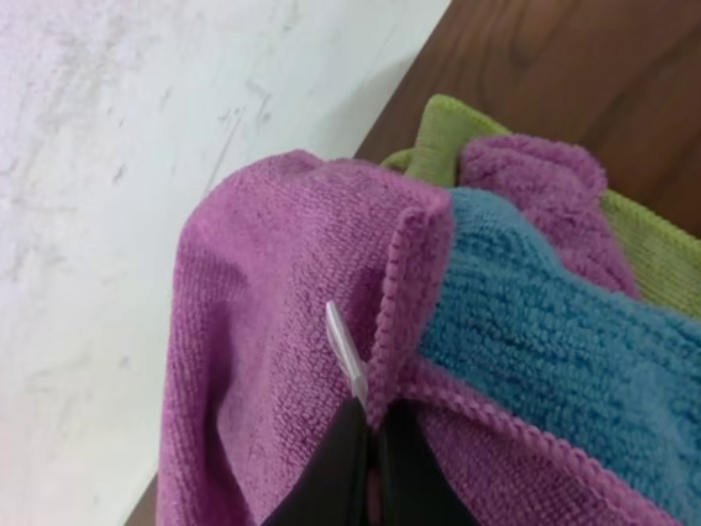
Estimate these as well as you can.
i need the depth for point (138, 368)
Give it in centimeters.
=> 34.6 centimeters.
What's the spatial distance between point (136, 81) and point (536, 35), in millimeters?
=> 181 millimeters.
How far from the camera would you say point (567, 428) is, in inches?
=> 3.5 inches.
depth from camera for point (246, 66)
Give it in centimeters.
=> 24.2 centimeters.
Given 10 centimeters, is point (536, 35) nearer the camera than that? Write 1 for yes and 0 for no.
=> 0
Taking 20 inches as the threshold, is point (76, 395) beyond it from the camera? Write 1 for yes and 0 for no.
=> 0
